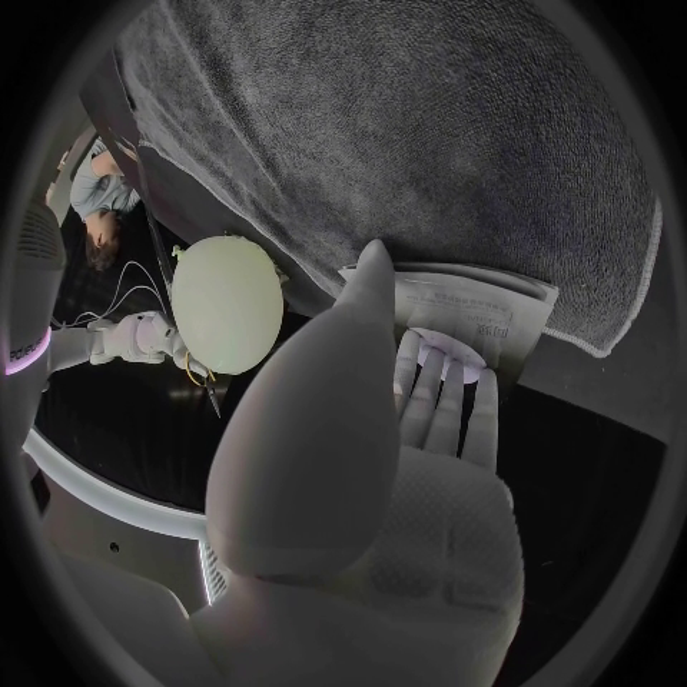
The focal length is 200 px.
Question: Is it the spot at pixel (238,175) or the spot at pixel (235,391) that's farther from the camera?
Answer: The spot at pixel (235,391)

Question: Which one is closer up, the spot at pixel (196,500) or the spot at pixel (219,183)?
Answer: The spot at pixel (219,183)

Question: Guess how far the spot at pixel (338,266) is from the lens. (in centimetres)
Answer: 19.1 cm

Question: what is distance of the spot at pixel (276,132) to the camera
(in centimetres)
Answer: 8.1 cm

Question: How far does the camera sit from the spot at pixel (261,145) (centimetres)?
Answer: 9.2 cm

